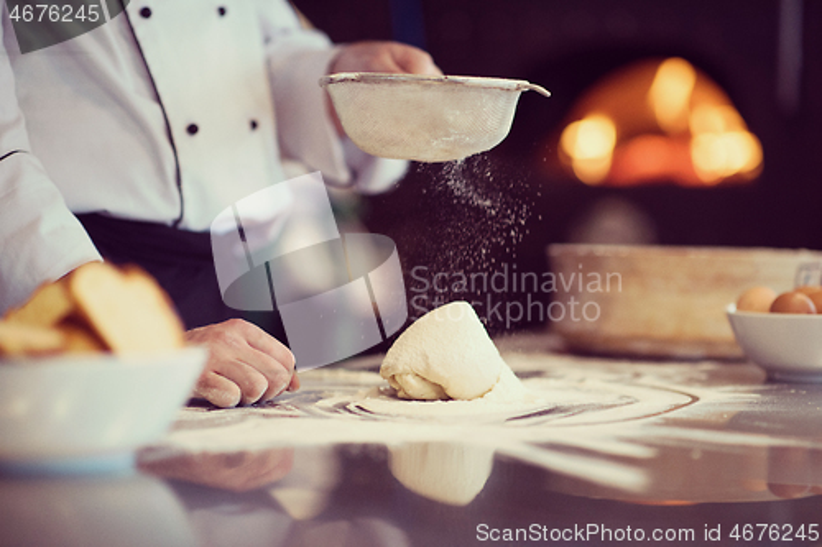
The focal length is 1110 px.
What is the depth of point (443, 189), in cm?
114.6
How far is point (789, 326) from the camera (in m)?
1.153
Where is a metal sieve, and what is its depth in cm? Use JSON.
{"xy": [424, 112], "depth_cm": 104.8}
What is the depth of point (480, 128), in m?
1.073
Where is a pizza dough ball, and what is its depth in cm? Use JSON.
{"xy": [444, 357], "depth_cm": 104.6}
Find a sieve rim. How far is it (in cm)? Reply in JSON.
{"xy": [431, 81], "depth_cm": 101.3}
